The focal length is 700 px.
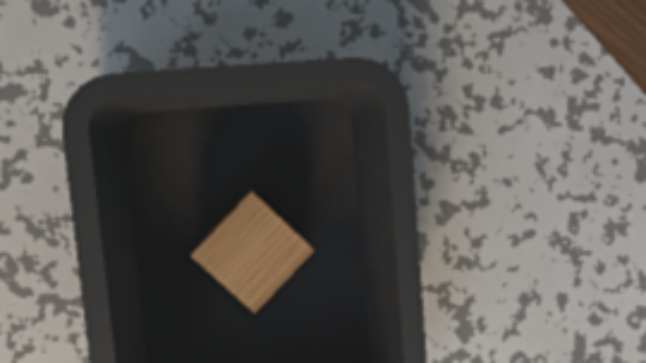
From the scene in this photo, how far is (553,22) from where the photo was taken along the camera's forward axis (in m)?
0.28

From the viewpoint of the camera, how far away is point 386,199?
216mm

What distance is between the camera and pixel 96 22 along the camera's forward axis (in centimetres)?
25.7

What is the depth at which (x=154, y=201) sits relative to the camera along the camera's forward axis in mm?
258

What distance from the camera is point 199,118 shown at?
0.852ft
